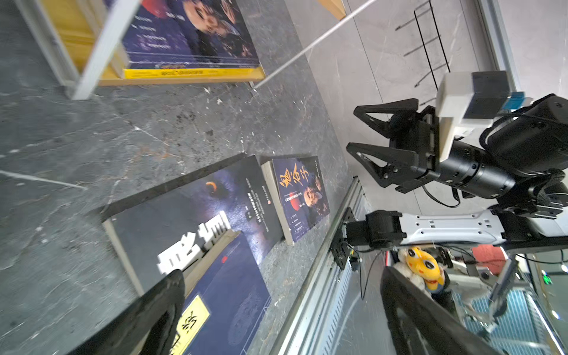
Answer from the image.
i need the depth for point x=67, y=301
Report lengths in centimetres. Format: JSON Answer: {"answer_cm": 15.4}
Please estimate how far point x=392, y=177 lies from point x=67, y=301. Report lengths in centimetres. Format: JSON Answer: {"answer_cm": 33.8}
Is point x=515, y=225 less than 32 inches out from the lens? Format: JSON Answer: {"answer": true}
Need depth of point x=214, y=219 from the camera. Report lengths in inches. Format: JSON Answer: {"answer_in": 10.0}
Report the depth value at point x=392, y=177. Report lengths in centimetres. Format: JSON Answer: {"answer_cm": 25.9}
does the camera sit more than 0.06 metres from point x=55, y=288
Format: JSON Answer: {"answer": true}
